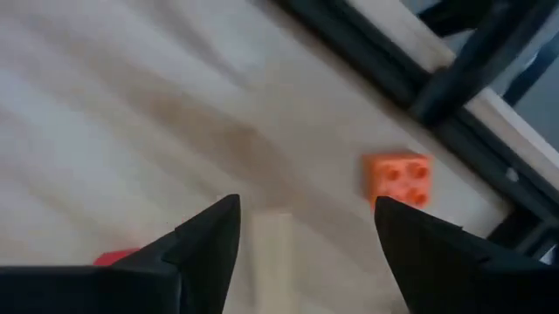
Taking the short orange block at [397, 177] as reference, the tan block at [272, 249] appears on the left side in the photo.
the on-screen vertical direction for getting the tan block at [272, 249] to the short orange block at [397, 177] is up
